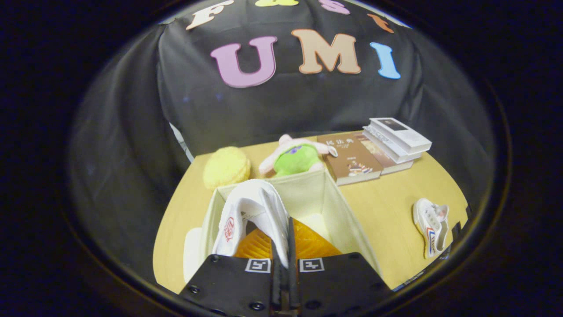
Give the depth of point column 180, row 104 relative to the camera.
Roughly 22.1 in
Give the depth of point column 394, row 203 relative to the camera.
Roughly 12.5 in
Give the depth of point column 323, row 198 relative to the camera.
Roughly 10.8 in
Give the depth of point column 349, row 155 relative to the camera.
Roughly 18.2 in
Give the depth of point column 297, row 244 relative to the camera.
Roughly 3.6 in
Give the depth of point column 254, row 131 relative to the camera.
Roughly 29.7 in
